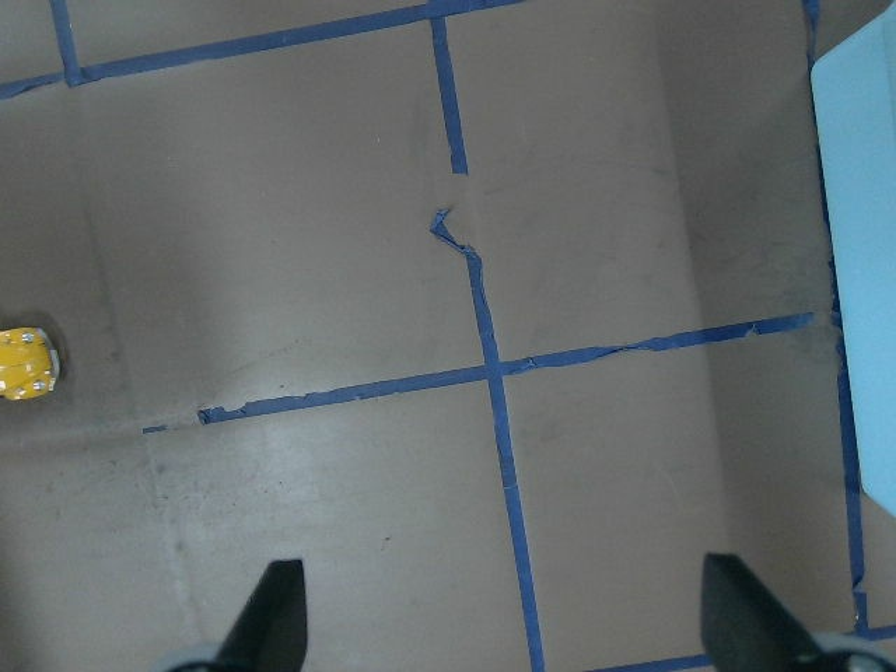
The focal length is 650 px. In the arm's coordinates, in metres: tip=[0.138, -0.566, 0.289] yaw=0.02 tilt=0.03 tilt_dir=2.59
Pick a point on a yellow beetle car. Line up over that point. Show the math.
Yellow beetle car: pixel (30, 357)
Going straight down, the gripper lands at: (480, 387)
Gap right in the picture ~ -0.306 m
Gap up in the picture ~ 0.026 m
Picture right, in the arm's axes = (cos(yaw), sin(yaw)) = (cos(0.02), sin(0.02)) = (1.000, 0.020)
Picture up, in the arm's axes = (-sin(yaw), cos(yaw)) = (-0.020, 1.000)
Move = gap right * picture right + gap up * picture up = -0.306 * (1.000, 0.020) + 0.026 * (-0.020, 1.000) = (-0.307, 0.020) m
Goal = tip + move = (0.138, -0.566) + (-0.307, 0.020) = (-0.169, -0.546) m
Distance to move = sqrt((-0.307)**2 + 0.020**2) = 0.308 m
Lined up before the move (within 0.02 m)? 0.308 >= 0.02, so no
